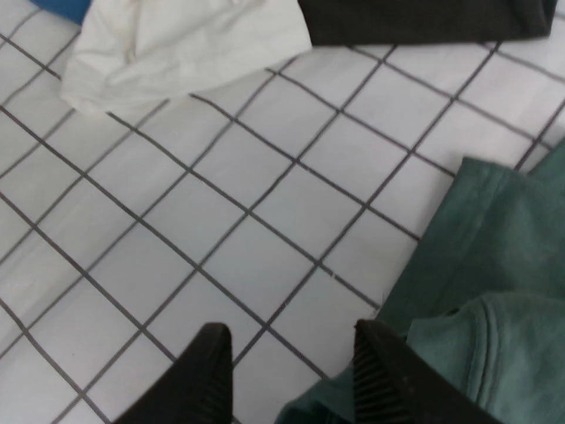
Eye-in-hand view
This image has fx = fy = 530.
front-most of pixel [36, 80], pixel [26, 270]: pixel [26, 270]
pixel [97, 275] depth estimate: 271 mm
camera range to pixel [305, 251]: 253 mm
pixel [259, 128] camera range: 294 mm
